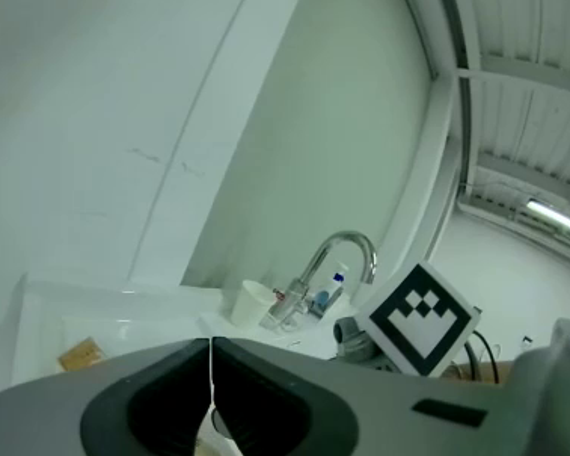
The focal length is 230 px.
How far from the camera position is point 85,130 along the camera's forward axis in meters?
0.18

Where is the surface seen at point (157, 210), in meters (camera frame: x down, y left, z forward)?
(-0.025, 0.173, 0.278)

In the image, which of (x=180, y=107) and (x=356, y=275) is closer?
(x=180, y=107)

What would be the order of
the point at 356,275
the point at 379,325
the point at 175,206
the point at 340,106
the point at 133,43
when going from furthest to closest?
the point at 356,275 → the point at 340,106 → the point at 175,206 → the point at 133,43 → the point at 379,325

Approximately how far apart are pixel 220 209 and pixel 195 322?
0.27m

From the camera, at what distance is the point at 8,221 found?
0.13 m

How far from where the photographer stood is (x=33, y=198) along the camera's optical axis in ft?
0.50

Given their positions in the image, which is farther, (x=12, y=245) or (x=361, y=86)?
(x=361, y=86)

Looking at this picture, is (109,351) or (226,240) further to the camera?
(226,240)

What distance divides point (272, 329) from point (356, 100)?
0.81 m

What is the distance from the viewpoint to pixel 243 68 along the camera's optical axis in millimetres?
304

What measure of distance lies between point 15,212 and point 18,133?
0.09 metres

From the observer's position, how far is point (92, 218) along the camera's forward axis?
0.706 ft

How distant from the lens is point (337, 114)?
0.73 m

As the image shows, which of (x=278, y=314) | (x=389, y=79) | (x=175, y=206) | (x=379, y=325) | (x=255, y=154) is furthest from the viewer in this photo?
(x=389, y=79)

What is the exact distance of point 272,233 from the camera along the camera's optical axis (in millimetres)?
680

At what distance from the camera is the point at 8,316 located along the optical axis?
0.14 metres

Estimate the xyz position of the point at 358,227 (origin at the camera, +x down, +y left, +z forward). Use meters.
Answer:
(-0.004, -0.355, 1.141)

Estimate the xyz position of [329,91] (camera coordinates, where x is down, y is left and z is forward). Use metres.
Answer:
(-0.415, -0.156, 0.672)

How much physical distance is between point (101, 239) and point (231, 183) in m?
0.33

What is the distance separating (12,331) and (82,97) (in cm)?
33.8

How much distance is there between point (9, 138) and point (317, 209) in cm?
80.2

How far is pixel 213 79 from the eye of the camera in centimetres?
27.5
